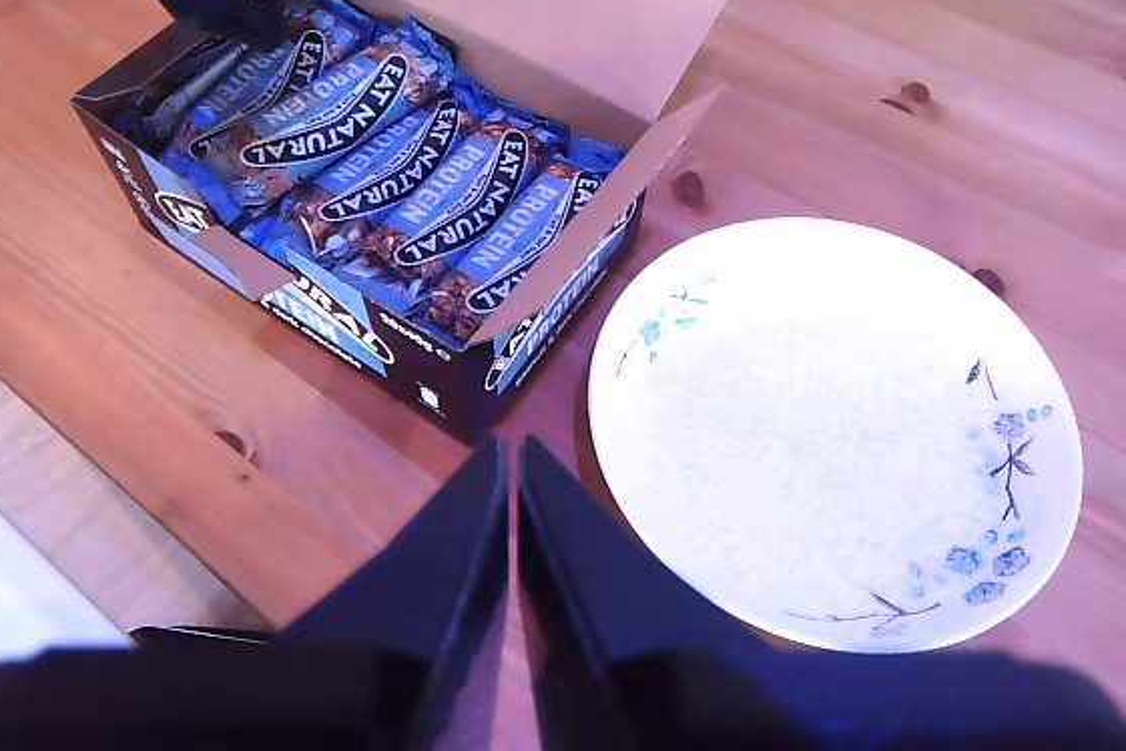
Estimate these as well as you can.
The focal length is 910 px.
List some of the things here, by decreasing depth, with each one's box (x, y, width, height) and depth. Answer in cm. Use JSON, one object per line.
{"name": "blue protein bar", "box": [203, 18, 251, 191], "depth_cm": 41.7}
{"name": "blue protein bar", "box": [245, 92, 233, 173], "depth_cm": 41.3}
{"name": "blue protein bar", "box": [339, 88, 229, 225], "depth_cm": 40.3}
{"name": "white floral plate", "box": [590, 219, 492, 434], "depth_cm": 39.5}
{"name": "blue protein bar", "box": [424, 137, 200, 206], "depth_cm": 39.2}

